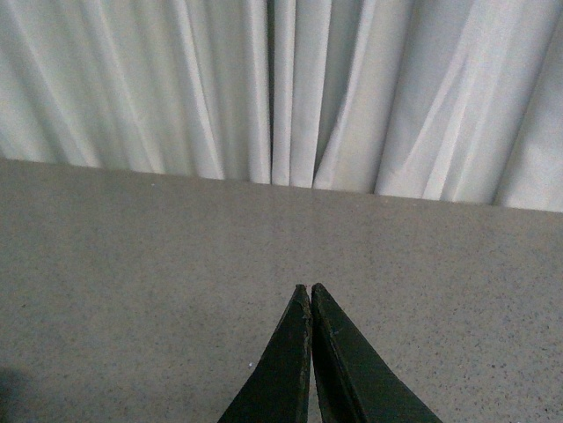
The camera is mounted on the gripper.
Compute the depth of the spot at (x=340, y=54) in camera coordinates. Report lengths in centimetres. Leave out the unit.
46.7
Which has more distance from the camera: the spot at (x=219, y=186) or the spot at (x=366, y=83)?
spot at (x=219, y=186)
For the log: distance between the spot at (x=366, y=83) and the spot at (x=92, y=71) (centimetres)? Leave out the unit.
45.3
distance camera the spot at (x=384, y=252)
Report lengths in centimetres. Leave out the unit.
46.1
